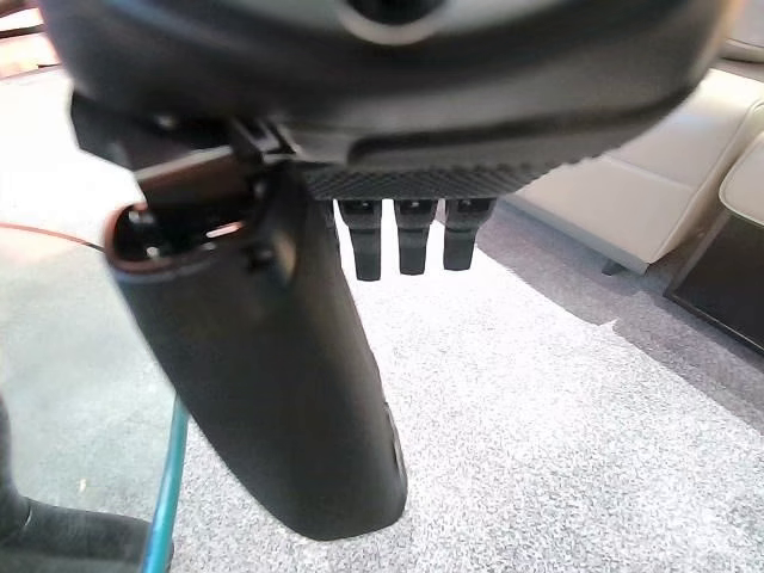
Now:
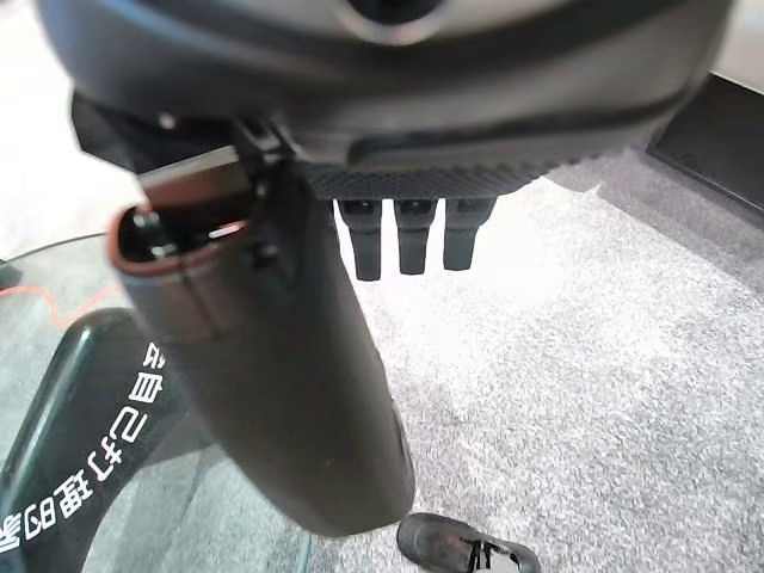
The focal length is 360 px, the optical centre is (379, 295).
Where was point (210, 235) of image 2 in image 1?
on the gripper
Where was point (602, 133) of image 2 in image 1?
on the gripper
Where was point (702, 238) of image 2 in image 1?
[741, 399]
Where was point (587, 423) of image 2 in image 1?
out of view
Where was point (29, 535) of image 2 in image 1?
out of view
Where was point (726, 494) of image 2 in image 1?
out of view
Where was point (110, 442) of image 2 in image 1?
out of view
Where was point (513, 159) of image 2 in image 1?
on the gripper
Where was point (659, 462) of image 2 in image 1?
out of view
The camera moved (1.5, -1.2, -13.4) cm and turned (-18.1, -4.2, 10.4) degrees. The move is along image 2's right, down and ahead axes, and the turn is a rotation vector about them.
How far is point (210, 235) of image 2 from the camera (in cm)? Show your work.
Match in image 1: it moves with the camera, so can't triangulate
Depth by eye ~ 6.2 cm
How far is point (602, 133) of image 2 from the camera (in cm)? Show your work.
Match in image 1: it moves with the camera, so can't triangulate
Depth by eye ~ 5.3 cm
